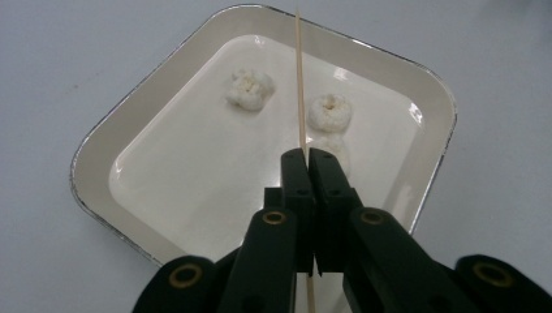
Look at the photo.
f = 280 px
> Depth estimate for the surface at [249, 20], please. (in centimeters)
Roughly 18.1 centimeters
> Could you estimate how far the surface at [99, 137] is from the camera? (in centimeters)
Roughly 13.9 centimeters
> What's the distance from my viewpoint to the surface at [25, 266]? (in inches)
Roughly 5.1 inches
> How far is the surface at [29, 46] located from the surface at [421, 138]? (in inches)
Roughly 10.2 inches
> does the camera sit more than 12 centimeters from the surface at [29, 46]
Yes
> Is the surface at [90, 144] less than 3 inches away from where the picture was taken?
No
